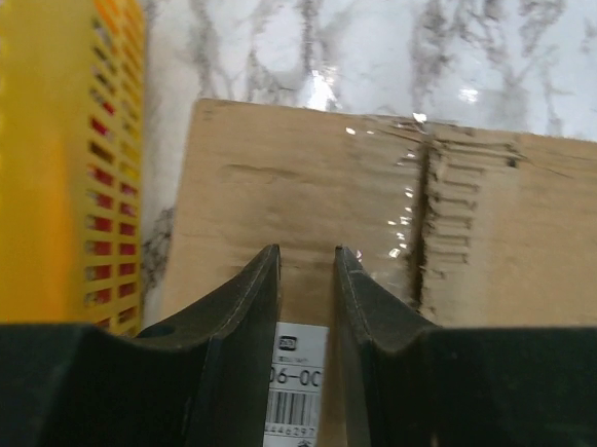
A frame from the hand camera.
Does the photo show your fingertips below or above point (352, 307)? above
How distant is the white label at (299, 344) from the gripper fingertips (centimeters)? 3.1 cm
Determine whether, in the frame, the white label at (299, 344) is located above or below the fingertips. below
